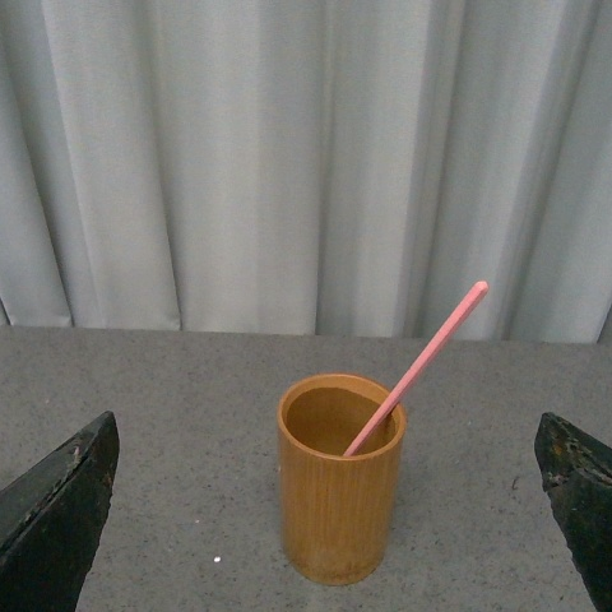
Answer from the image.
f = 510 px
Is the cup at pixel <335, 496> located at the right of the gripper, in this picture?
yes
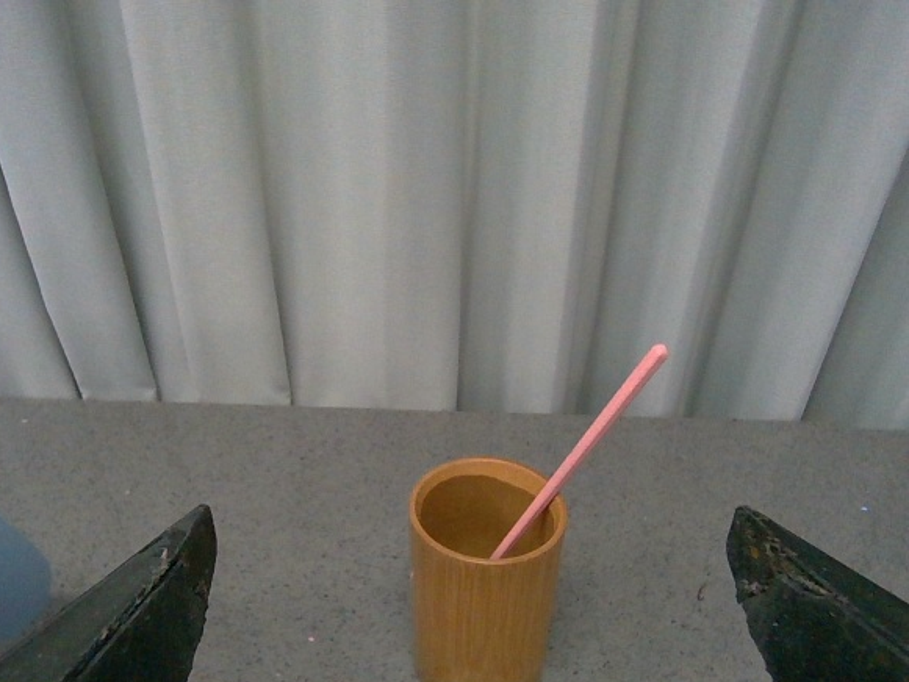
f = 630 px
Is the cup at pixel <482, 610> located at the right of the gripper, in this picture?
yes
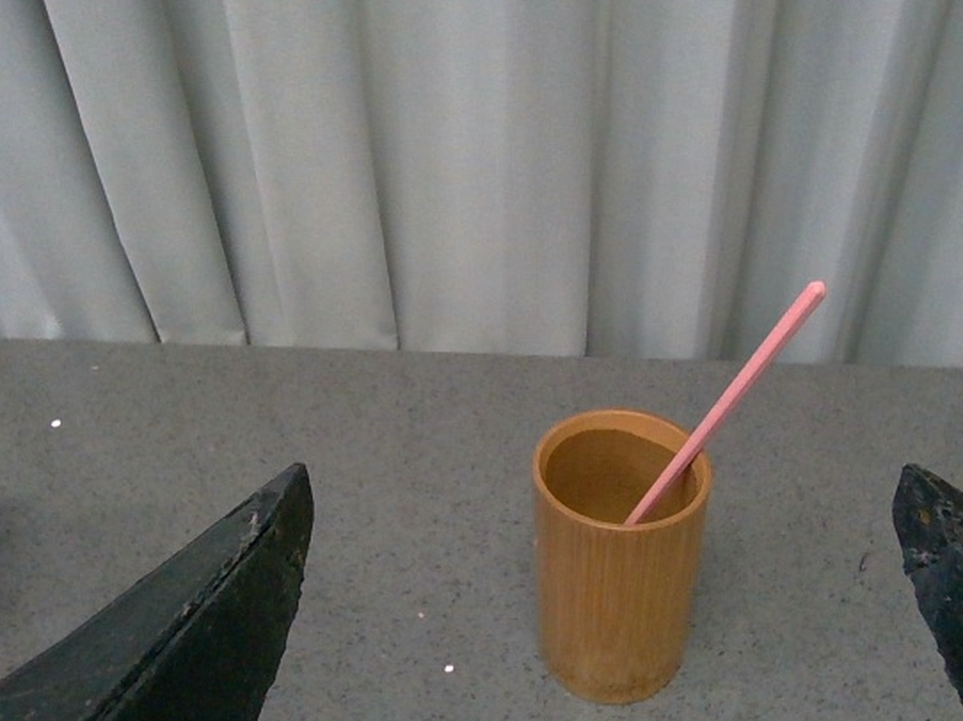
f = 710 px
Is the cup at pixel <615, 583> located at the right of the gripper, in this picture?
yes
